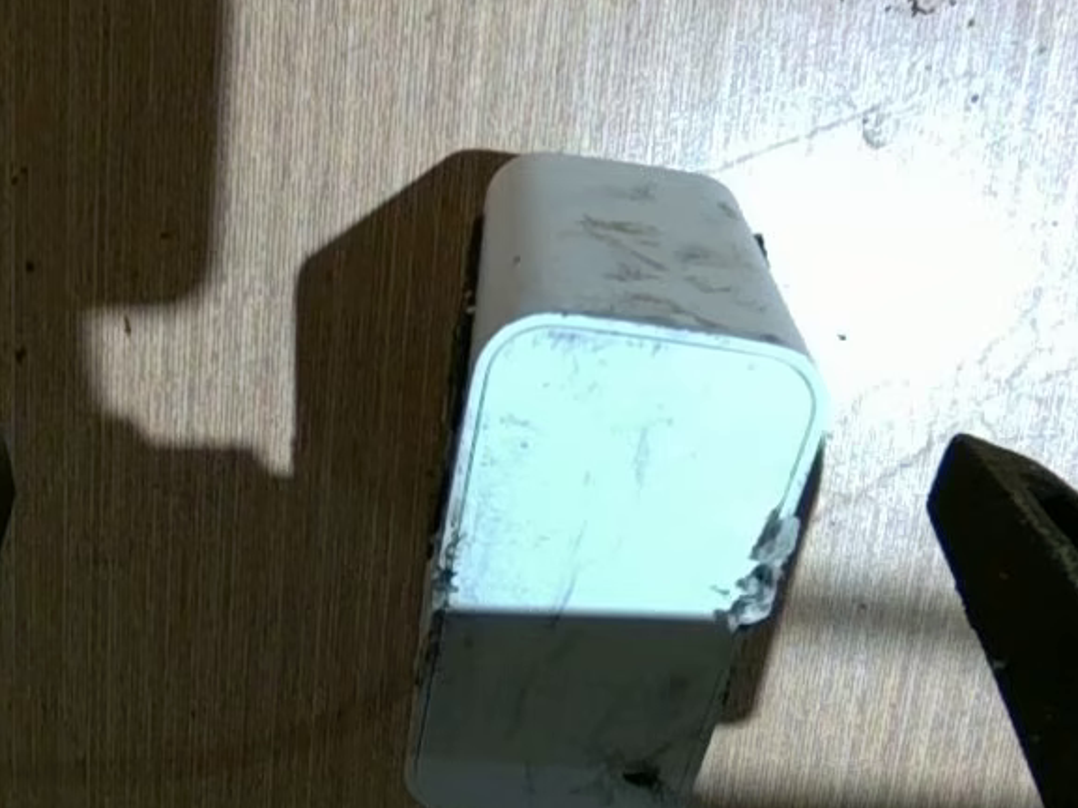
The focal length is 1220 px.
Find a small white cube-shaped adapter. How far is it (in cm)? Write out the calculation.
Position in the image: (648, 399)
Edges: (452, 477), (798, 529)
Size in pixels = √((798 − 452)² + (529 − 477)²) = 350 px
True size ≈ 3.2 cm
Depth = focal length × true size / size in pixels = 1220 × 3.2 / 350 = 11.2 cm
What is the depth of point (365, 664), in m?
0.176
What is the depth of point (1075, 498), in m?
0.111
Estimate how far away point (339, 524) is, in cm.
17.1
